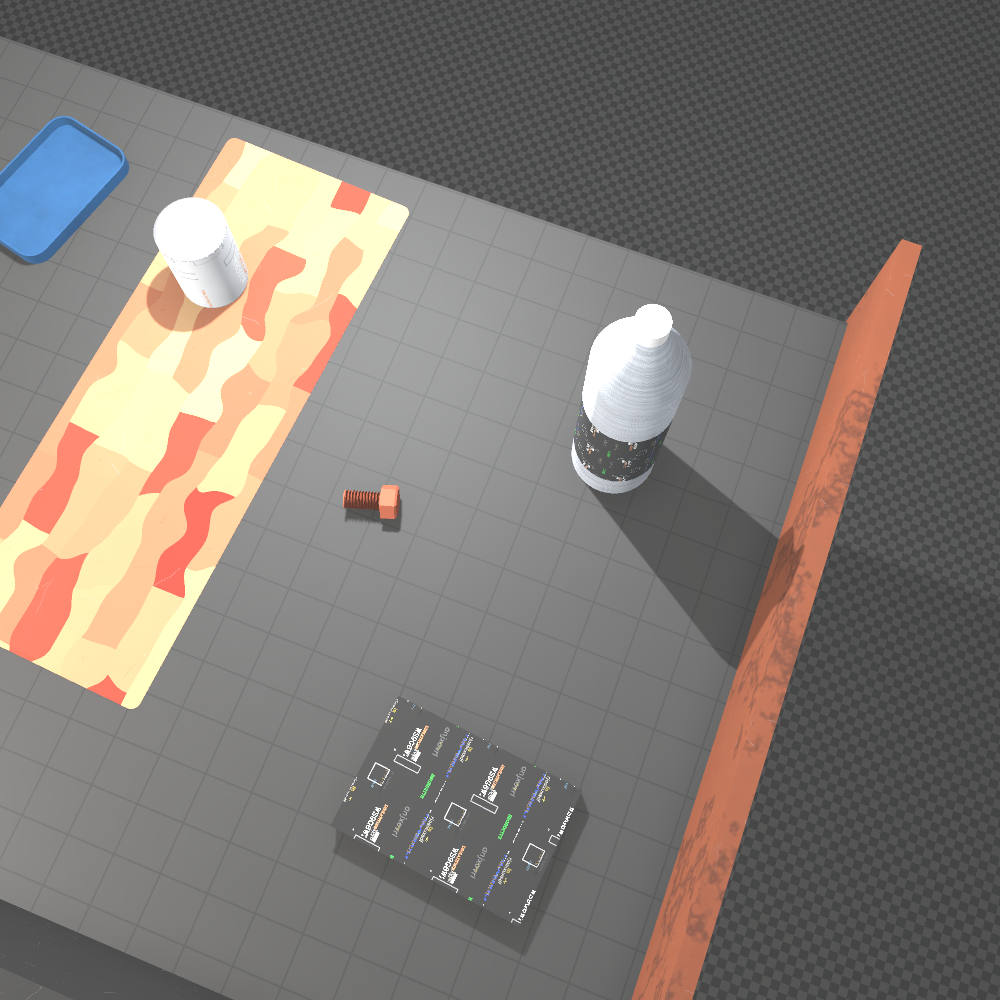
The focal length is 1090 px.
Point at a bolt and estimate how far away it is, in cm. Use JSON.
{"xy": [375, 500], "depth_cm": 111.0}
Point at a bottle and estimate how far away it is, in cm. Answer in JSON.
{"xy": [629, 399], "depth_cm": 90.8}
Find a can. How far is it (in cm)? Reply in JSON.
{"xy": [201, 252], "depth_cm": 109.6}
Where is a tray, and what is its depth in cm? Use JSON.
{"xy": [56, 187], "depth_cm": 124.0}
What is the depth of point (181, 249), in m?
1.096
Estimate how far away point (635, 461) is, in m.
1.043
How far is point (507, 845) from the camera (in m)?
1.012
